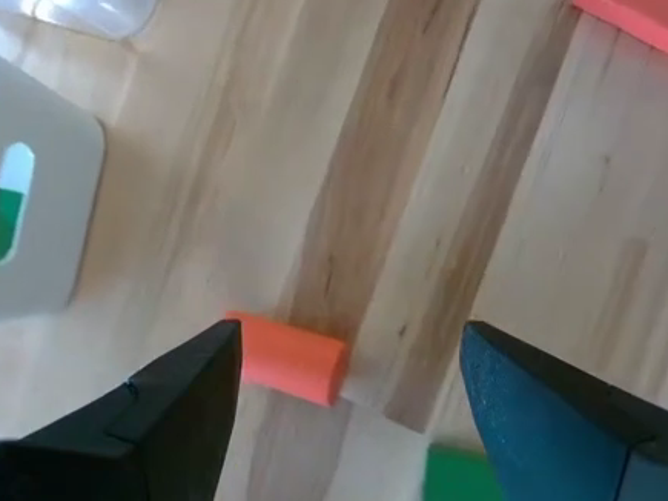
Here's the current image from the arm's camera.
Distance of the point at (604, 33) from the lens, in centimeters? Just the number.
22.2
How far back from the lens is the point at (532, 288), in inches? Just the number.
8.7
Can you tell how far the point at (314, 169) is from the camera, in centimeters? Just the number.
25.3
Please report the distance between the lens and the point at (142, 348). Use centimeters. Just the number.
27.1
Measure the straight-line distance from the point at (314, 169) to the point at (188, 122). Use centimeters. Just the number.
8.1
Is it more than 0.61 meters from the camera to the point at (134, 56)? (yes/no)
No
